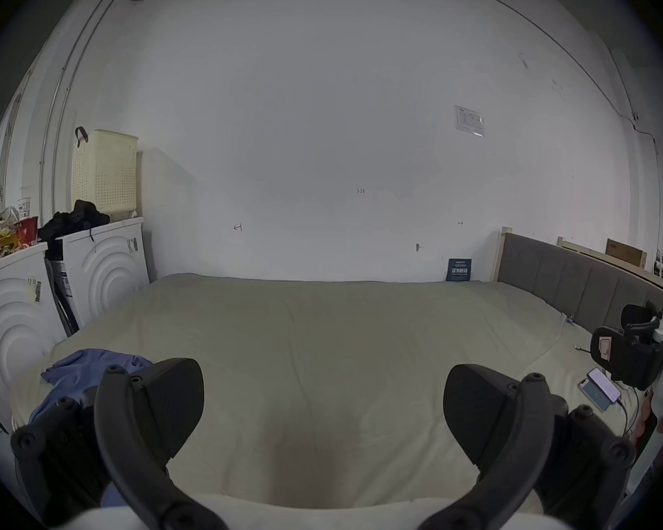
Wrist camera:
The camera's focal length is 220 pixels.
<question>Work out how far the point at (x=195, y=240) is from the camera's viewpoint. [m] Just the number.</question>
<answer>1.106</answer>
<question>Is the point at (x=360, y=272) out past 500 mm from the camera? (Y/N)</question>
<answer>Y</answer>
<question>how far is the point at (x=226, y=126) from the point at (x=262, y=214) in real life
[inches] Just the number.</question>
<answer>21.3</answer>
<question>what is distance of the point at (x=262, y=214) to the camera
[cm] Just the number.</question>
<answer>109.1</answer>
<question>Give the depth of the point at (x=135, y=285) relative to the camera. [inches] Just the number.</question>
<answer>35.4</answer>
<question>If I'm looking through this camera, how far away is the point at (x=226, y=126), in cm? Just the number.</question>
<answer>94.7</answer>
